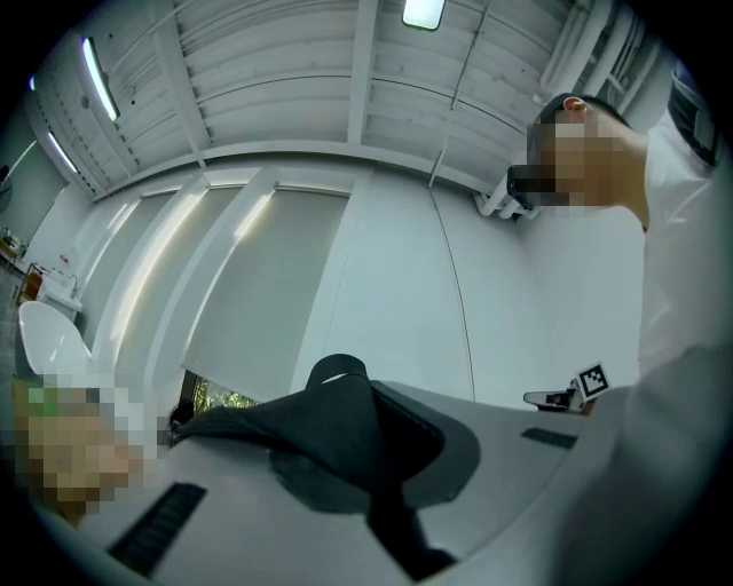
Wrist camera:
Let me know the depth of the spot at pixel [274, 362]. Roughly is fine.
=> ~81 cm
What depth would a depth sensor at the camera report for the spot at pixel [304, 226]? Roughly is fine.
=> ~122 cm
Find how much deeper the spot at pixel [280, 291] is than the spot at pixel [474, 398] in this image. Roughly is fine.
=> ~32 cm
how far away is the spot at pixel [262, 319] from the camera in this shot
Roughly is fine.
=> ~90 cm
